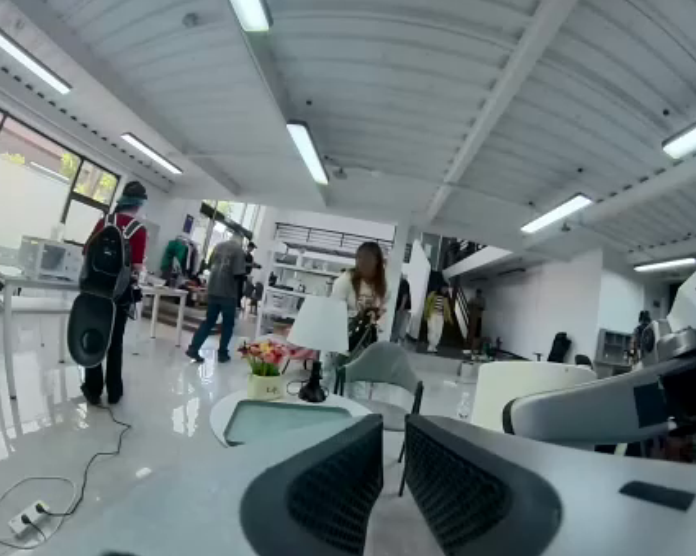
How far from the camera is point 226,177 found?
432.9cm

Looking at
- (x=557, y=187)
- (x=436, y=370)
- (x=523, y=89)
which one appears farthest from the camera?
(x=436, y=370)

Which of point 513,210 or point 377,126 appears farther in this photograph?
point 513,210

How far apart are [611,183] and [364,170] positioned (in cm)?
311.1

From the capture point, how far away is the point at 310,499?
58mm

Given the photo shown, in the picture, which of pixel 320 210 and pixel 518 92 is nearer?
pixel 518 92

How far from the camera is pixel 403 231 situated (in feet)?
14.484

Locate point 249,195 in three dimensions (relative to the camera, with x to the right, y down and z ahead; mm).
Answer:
(-1992, -1658, 4864)

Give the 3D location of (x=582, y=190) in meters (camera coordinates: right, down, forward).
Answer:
(2.845, -1.182, 2.183)

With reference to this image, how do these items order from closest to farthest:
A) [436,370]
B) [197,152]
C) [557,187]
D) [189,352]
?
[557,187] < [189,352] < [197,152] < [436,370]

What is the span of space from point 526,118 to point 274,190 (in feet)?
13.775

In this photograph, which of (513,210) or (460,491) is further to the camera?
(513,210)

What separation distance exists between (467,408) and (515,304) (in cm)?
531.8

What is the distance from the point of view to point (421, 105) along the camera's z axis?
6.564 feet

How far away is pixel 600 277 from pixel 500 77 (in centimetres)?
415.1

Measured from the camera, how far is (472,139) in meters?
2.075

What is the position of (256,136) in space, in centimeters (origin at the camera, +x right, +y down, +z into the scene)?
(-123.5, -184.0, 301.9)

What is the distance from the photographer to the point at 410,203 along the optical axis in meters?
4.104

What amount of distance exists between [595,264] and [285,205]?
6.090 m

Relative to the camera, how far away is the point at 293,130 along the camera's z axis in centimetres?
226.8

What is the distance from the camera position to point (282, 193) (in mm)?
4754

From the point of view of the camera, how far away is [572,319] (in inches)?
139.79

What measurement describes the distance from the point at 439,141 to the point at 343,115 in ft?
3.513
